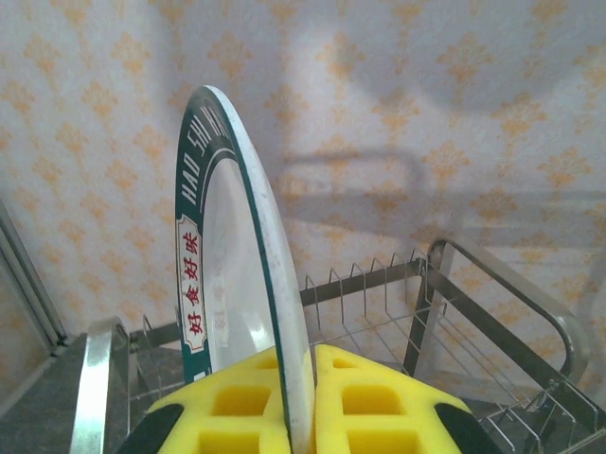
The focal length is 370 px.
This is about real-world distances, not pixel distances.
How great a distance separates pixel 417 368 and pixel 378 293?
0.612 feet

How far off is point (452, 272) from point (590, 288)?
191 millimetres

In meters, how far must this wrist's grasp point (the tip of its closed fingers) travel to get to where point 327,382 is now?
0.024

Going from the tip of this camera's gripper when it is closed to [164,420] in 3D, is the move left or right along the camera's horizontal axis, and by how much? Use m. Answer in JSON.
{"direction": "left", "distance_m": 0.023}

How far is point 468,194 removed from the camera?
19.65 inches

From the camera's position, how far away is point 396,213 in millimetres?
536

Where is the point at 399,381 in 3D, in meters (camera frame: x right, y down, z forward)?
(0.018, 0.030, 0.071)

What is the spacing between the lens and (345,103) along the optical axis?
1.549ft

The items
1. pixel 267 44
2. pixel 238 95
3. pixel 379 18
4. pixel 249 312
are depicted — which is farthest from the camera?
pixel 238 95

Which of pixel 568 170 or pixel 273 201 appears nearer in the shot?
pixel 273 201

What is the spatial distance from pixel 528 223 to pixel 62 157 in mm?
726

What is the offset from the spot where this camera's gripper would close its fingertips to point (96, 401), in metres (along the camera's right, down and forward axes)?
(-0.147, 0.089, 0.162)

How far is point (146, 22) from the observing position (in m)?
0.471

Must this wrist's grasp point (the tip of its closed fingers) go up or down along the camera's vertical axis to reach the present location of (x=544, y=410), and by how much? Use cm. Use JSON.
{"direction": "down", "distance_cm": 14.0}

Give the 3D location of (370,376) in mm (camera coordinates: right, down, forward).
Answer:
(13, 30, 73)

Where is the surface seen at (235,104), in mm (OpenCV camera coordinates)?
(-97, -162, 502)

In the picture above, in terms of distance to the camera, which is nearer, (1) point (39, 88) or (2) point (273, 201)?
(2) point (273, 201)

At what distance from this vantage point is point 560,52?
39.7 centimetres

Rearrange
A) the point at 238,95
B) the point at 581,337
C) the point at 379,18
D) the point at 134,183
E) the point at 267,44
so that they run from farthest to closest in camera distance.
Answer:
the point at 134,183, the point at 238,95, the point at 267,44, the point at 379,18, the point at 581,337

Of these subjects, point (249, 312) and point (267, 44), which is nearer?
point (249, 312)

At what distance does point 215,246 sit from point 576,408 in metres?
0.330

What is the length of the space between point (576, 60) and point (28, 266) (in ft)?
3.189

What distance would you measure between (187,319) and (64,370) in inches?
29.51

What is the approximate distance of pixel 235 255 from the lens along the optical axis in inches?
6.56

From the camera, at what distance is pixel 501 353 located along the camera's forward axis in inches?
24.65

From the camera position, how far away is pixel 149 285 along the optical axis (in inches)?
28.49

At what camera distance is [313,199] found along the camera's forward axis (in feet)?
1.811
